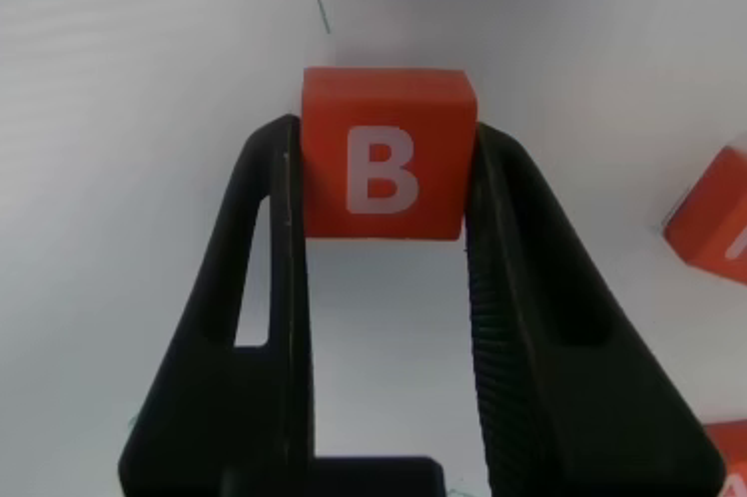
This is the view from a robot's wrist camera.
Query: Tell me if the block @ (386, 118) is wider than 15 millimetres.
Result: Yes
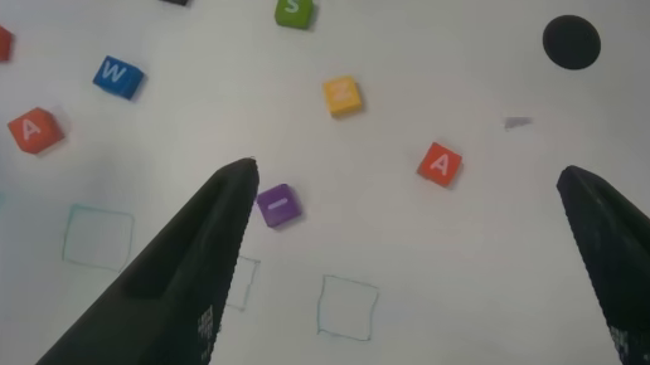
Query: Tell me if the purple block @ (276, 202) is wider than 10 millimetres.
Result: Yes
